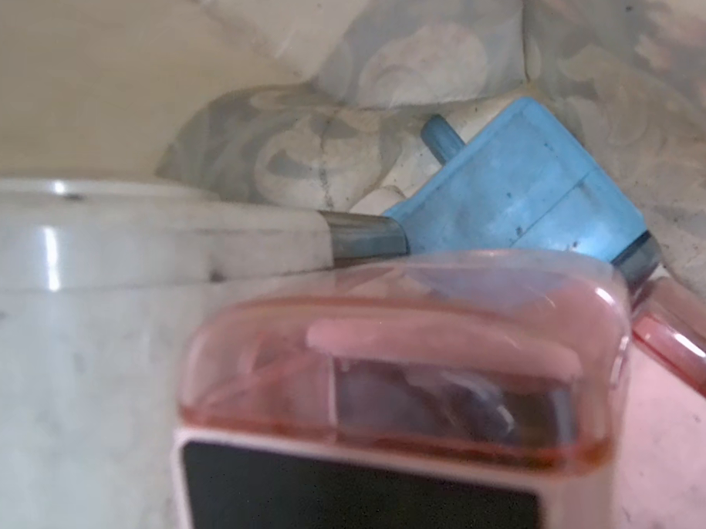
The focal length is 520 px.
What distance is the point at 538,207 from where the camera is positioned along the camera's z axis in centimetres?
12.8

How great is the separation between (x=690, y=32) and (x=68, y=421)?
0.122 metres

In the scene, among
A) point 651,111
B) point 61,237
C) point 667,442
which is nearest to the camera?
point 61,237

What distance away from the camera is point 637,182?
0.485 feet

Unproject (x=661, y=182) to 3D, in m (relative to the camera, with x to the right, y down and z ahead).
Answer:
(0.093, -0.024, 0.143)

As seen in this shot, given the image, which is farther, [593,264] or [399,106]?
[399,106]

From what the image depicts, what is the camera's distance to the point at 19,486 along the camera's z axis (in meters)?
0.071

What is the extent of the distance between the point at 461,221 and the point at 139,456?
0.088 metres

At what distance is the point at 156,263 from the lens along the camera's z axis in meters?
0.074

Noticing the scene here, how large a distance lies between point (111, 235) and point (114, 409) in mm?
20

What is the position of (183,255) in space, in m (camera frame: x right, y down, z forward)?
(-0.021, -0.001, 0.076)

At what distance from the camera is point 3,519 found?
0.234 feet

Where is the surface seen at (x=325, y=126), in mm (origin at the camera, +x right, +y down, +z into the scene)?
(-5, -35, 154)

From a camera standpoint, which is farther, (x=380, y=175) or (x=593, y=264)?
(x=380, y=175)

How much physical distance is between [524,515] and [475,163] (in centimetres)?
10.1

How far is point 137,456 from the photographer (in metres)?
0.072

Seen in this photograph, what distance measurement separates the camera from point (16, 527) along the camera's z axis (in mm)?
71

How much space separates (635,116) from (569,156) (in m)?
0.028

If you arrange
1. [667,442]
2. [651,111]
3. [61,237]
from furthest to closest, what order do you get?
[651,111] > [667,442] > [61,237]

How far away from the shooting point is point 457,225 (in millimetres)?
133

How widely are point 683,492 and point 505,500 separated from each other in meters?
0.090

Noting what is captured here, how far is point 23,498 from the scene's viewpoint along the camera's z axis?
2.79 inches

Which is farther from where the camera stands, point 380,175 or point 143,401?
point 380,175
